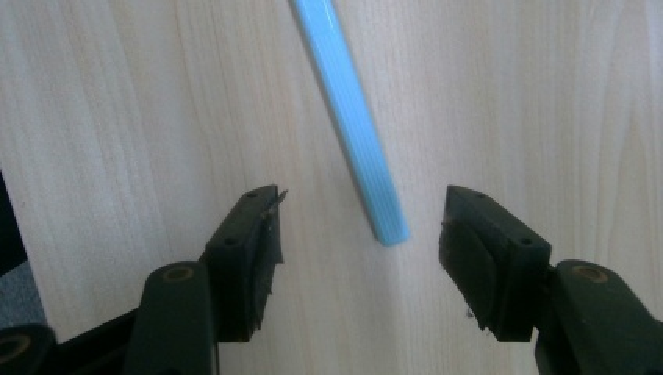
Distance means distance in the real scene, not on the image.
Euclidean the spot at pixel (529, 238)–the spot at pixel (72, 63)	155 mm.
the spot at pixel (50, 166) vs the spot at pixel (613, 178) closest	The spot at pixel (50, 166).
depth at the spot at pixel (529, 238)	70 mm.
depth of the spot at pixel (388, 316)	153 mm.
depth at the spot at pixel (319, 82)	132 mm.
the spot at pixel (480, 61) to the spot at pixel (613, 178) dist	84 mm.
the spot at pixel (388, 316) → the spot at pixel (319, 82) length	106 mm.
